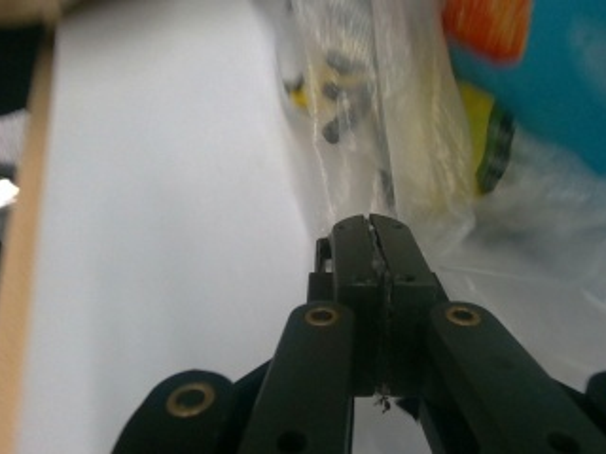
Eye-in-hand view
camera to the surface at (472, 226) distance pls 4.1in.
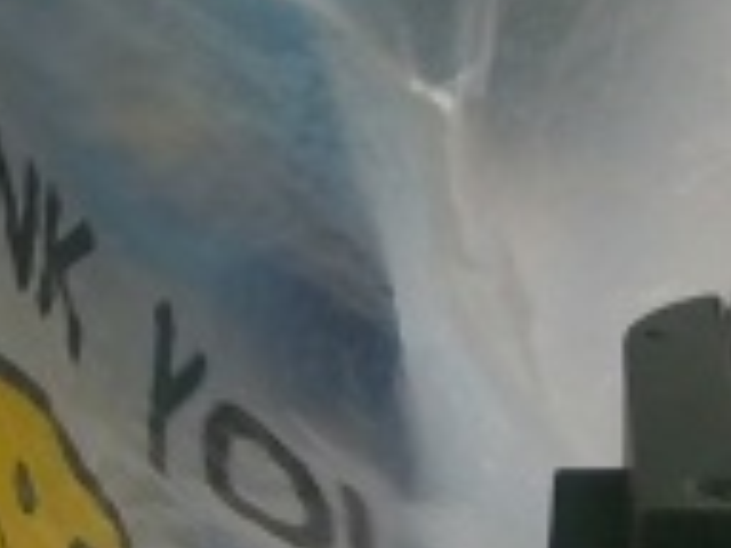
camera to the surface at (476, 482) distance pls 6.2in.
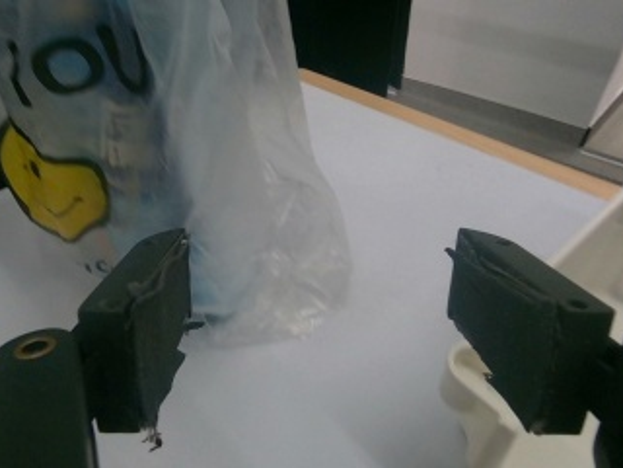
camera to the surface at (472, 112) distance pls 69.2in.
